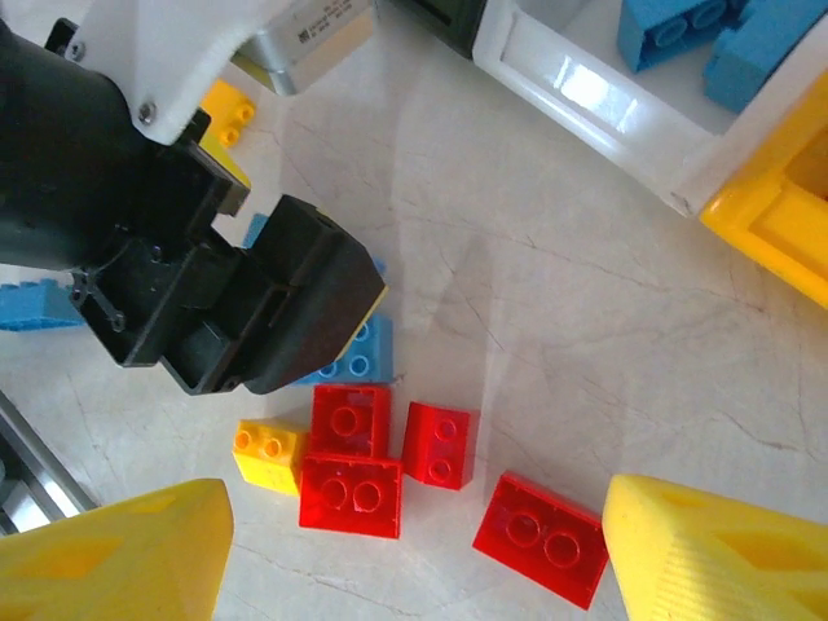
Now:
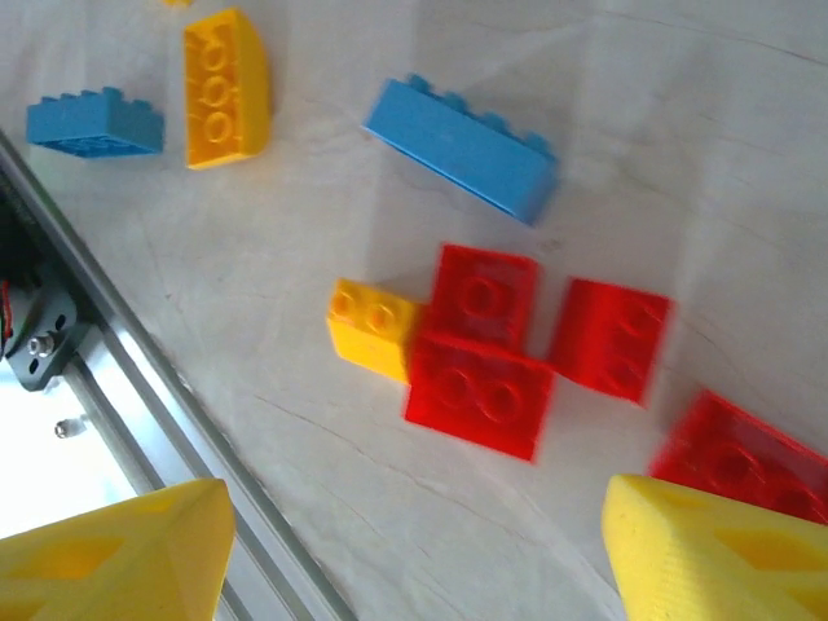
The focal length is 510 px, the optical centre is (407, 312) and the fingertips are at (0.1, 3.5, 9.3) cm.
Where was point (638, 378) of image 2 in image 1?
[450, 470]
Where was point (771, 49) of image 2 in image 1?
[516, 242]
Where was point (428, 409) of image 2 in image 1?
[316, 513]
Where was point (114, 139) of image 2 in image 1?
[48, 318]
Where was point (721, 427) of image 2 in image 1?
[512, 499]
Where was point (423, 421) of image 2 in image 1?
[314, 524]
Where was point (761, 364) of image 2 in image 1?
[542, 449]
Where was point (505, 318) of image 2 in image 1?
[365, 434]
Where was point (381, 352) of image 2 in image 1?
[277, 474]
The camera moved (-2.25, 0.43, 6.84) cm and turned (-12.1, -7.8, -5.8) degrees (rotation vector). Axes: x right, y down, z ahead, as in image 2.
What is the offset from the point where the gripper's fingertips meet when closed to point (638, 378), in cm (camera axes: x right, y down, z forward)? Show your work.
In image 1: (450, 470)
Lens distortion: small
Without the rotation = (450, 470) rotated by (12.1, 7.8, 5.8) degrees = (507, 366)
Disparity in x = 507 - 638 = -131 px
Pixels from centre = 507 - 407 = 100 px
Depth = (focal length * move right - pixels from centre * move ahead) / disparity = (510 * (-2.25) - 100 * 6.84) / (-131) = (-1147.5 - 684) / (-131) = -1831.5 / (-131) = 14.0 cm
Right of the camera = (x - centre x) * depth / focal length = (638 - 407) * 14.0 / 510 = 6.3 cm
Down from the camera = (y - centre y) * depth / focal length = (378 - 312) * 14.0 / 510 = 1.8 cm
From the fingertips = (right, down, depth) - fingertips = (6.3, 1.8, 14.0) - (0.1, 3.5, 9.3) = (6.2, -1.7, 4.7) cm
Between the fingers? no
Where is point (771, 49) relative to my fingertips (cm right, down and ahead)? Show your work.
In image 1: (516, 242)
Lens distortion: small
Without the rotation = (516, 242) rotated by (12.1, 7.8, 5.8) degrees = (612, 138)
Disparity in x = 612 - 771 = -159 px
Pixels from centre = 612 - 407 = 205 px
Depth = (focal length * move right - pixels from centre * move ahead) / disparity = (510 * (-2.25) - 205 * 6.84) / (-159) = (-1147.5 - 1402.2) / (-159) = -2549.7 / (-159) = 16.0 cm
Right of the camera = (x - centre x) * depth / focal length = (771 - 407) * 16.0 / 510 = 11.4 cm
Down from the camera = (y - centre y) * depth / focal length = (49 - 312) * 16.0 / 510 = -8.3 cm
From the fingertips = (right, down, depth) - fingertips = (11.4, -8.3, 16.0) - (0.1, 3.5, 9.3) = (11.3, -11.8, 6.7) cm
Between the fingers? no
